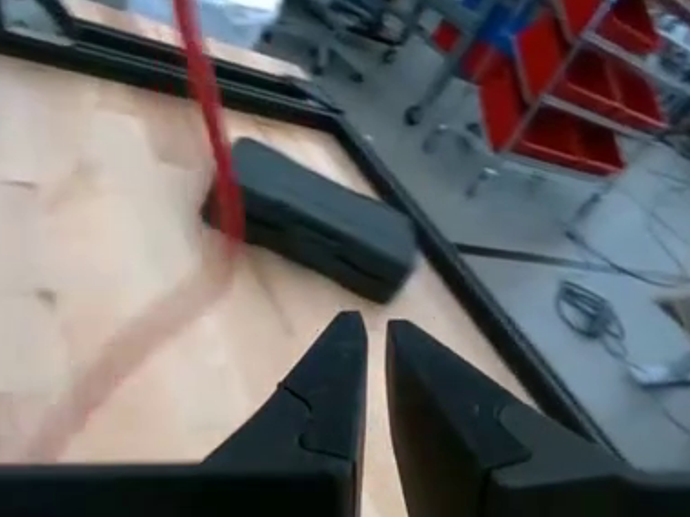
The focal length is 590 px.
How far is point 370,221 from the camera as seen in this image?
0.448 meters

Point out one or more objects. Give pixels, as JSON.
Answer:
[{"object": "red cord", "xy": [213, 130]}]

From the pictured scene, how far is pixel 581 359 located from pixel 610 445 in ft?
6.431

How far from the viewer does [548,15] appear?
2.875 meters

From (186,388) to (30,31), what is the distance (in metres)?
0.344

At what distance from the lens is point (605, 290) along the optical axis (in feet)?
9.468

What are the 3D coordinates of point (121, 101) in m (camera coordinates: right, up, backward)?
(-0.190, 0.133, -0.487)

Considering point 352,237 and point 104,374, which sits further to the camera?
point 352,237

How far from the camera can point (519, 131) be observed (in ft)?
9.673

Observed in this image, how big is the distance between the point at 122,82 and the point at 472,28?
3.063 metres

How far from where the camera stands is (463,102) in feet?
11.071

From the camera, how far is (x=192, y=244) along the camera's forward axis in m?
0.385

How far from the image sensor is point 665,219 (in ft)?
14.040

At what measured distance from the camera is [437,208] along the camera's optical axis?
269.0 centimetres

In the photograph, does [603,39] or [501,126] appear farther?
[501,126]

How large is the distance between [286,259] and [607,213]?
148.00 inches

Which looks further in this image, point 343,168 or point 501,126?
point 501,126

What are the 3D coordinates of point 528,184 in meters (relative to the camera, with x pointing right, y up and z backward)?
(1.119, 0.453, -3.639)
